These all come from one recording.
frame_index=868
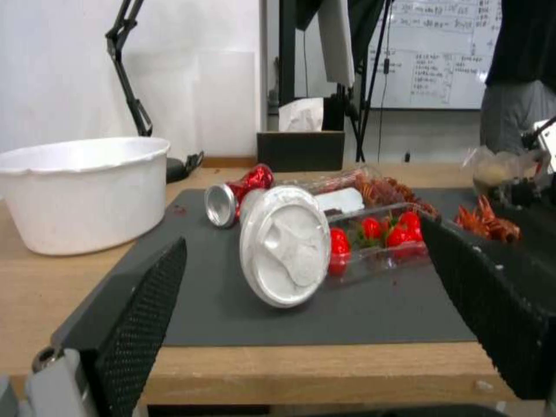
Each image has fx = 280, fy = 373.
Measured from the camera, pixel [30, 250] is 15.8 inches away.
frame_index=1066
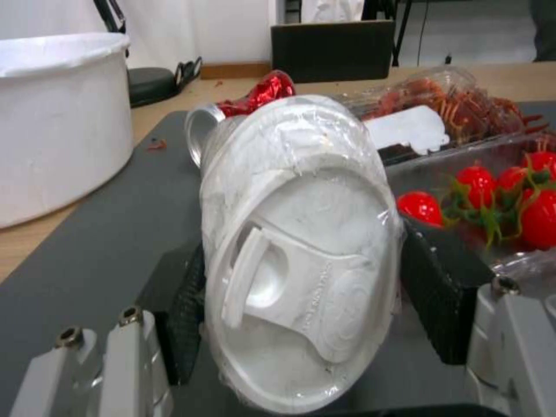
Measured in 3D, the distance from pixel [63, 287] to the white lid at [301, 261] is 7.2 inches.
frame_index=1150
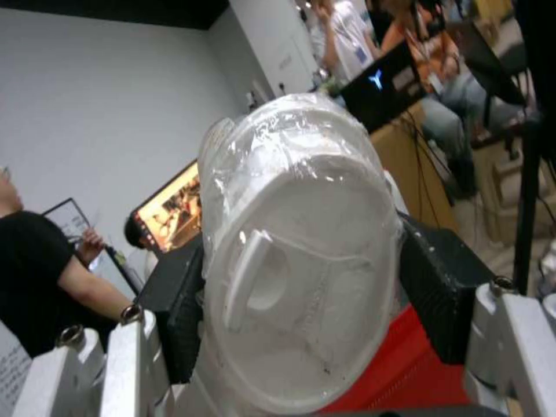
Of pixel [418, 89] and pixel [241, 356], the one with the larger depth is pixel [418, 89].
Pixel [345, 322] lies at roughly 4.4 inches from the camera.
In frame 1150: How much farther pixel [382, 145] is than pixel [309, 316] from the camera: 52.5 inches.
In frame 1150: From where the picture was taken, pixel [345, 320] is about 4.4 inches away.
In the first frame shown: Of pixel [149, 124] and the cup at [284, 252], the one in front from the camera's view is the cup at [284, 252].
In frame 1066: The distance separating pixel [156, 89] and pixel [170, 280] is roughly 18.6 inches.
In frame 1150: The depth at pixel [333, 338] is 4.5 inches.
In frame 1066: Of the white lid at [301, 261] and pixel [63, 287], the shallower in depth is the white lid at [301, 261].
